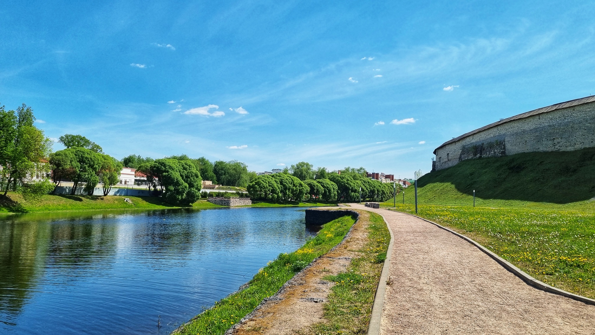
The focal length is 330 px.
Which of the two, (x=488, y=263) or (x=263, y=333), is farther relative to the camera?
(x=488, y=263)

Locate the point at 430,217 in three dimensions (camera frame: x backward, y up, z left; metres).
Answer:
(-26.66, -4.01, -10.73)

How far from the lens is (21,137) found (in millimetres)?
46281

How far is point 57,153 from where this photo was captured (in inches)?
2207

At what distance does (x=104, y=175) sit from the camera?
62469 millimetres

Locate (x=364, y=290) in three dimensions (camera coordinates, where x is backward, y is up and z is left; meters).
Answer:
(-7.70, -2.87, -1.56)

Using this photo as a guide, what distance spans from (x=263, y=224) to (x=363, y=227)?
19.6 m

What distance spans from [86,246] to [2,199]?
34403mm

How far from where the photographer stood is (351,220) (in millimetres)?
29469

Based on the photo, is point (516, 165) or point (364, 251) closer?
point (364, 251)

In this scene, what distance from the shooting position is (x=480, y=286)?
7.92 meters

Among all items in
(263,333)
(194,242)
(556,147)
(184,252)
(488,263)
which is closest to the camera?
(263,333)

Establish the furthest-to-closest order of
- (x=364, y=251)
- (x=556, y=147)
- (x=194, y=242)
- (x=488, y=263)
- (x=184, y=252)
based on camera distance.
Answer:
(x=556, y=147) > (x=194, y=242) > (x=184, y=252) > (x=364, y=251) > (x=488, y=263)

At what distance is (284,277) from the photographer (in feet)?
37.3

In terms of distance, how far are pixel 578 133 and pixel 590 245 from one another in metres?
64.6

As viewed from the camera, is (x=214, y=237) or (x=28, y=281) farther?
(x=214, y=237)

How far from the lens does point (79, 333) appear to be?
29.5ft

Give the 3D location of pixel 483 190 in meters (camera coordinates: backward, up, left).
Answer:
(-60.34, -4.18, -34.09)

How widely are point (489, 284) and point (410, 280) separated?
5.99 feet

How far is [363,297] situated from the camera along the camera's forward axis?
23.6 feet

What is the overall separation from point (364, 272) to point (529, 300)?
153 inches

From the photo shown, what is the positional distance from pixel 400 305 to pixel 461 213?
2522 centimetres

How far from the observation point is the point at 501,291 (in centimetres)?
755
